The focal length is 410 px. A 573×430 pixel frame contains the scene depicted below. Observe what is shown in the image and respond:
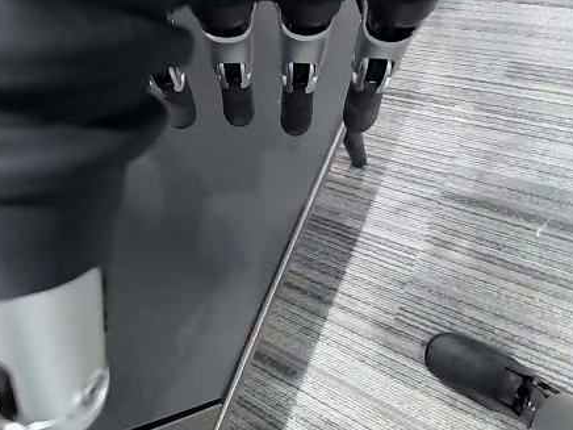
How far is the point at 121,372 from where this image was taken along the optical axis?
0.816 ft

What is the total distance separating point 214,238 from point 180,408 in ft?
0.472

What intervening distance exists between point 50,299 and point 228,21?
3.61 inches

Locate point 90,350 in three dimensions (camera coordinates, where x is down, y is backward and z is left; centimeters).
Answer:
(2.4, -7.2, 3.5)

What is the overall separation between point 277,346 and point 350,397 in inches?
4.91

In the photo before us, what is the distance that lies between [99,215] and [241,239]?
264 mm

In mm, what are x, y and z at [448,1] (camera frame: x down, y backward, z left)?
(-351, -706, -265)

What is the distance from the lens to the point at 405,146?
2.156 feet

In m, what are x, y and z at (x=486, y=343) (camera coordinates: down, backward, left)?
(0.163, -0.542, -0.252)

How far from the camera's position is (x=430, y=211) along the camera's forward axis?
0.616 m

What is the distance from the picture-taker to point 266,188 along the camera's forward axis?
0.346 m

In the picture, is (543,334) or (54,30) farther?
(543,334)

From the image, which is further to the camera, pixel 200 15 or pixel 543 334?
pixel 543 334

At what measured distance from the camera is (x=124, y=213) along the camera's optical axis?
0.212 metres

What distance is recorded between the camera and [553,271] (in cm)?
54.8

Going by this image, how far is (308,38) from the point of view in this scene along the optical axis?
0.448 ft

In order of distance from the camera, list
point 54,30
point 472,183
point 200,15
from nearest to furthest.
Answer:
point 54,30, point 200,15, point 472,183

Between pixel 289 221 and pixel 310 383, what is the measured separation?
29.9cm

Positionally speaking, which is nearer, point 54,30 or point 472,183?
point 54,30

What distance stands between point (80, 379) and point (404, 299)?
565mm

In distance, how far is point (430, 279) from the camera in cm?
58.9

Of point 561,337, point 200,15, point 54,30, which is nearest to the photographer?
point 54,30

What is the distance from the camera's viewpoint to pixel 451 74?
66.8cm
